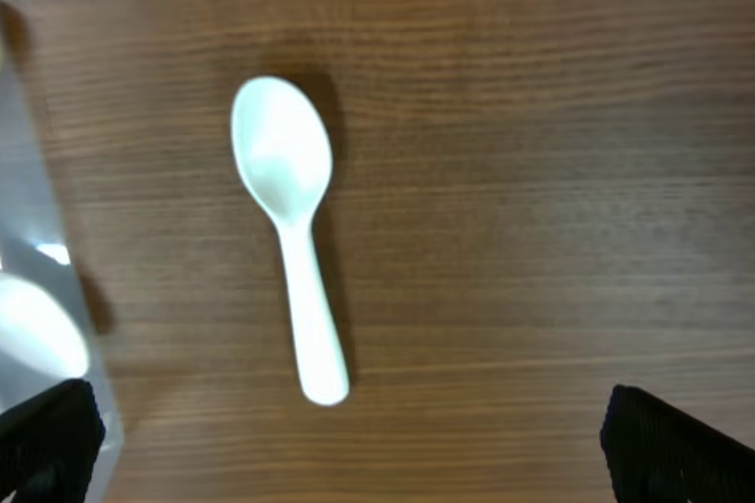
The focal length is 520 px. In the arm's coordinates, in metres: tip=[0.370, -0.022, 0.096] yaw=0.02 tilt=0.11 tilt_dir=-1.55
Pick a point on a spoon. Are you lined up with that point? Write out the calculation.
Spoon: at (281, 143)
Spot straight below the gripper: (351, 158)
Gap right in the image ≈ -0.024 m
Gap up in the image ≈ 0.010 m
Image right, in the arm's axes = (cos(yaw), sin(yaw)) = (cos(0.02), sin(0.02)) = (1.000, 0.020)
Image up, in the arm's axes = (-sin(yaw), cos(yaw)) = (-0.020, 1.000)
Move = gap right × image right + gap up × image up = -0.024 × (1.000, 0.020) + 0.010 × (-0.020, 1.000) = (-0.024, 0.010) m
New position = tip + move = (0.370, -0.022) + (-0.024, 0.010) = (0.346, -0.012) m
Distance to move = √((-0.024)² + 0.010²) = 0.026 m
Lined up (within 0.02 m)? 0.026 ≥ 0.02, so no
